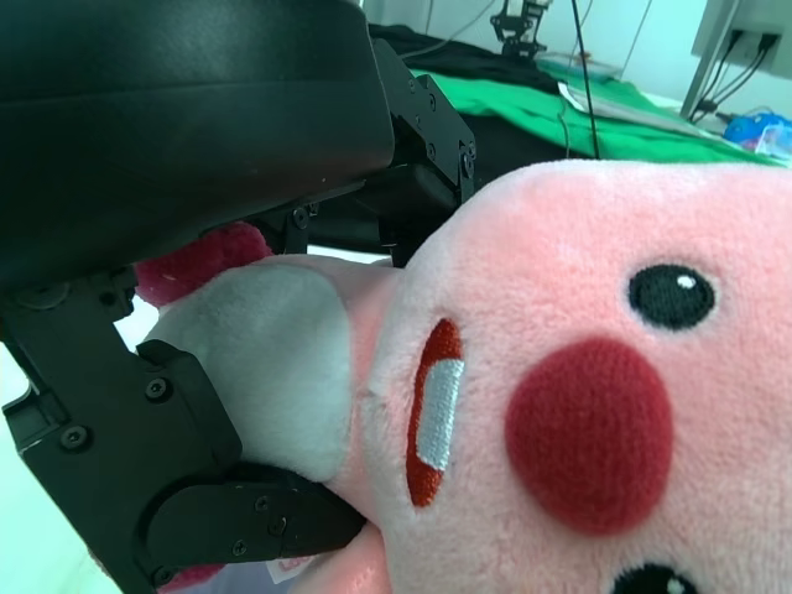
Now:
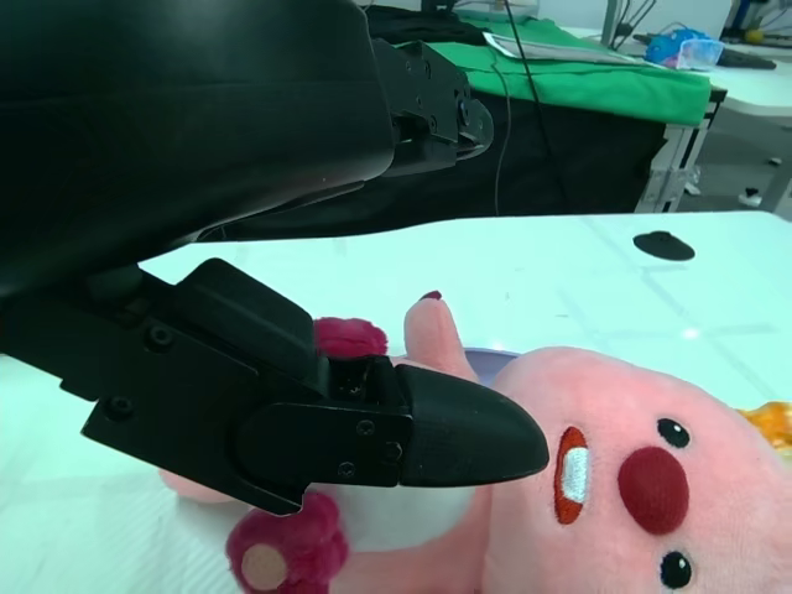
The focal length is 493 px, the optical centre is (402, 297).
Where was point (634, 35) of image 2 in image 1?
[716, 113]
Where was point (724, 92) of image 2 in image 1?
out of view
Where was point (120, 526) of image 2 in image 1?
[37, 500]
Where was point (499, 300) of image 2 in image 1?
hidden
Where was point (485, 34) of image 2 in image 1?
[560, 84]
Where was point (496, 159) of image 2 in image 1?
hidden
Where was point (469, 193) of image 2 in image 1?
hidden
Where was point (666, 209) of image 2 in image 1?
hidden
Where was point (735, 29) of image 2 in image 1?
out of view
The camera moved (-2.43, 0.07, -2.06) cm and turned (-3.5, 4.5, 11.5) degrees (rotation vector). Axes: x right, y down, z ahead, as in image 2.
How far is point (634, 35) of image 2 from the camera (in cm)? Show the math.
In image 1: (716, 113)
Lens distortion: small
Without the rotation = (716, 113) rotated by (3.5, -4.5, -11.5) degrees = (628, 32)
Shift in x = 628 - 634 = -6 px, too small to triangulate
Depth by eye ≈ 138.3 cm
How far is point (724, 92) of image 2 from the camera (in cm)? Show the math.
In image 1: out of view, so can't triangulate
Depth by eye ≈ 79.7 cm
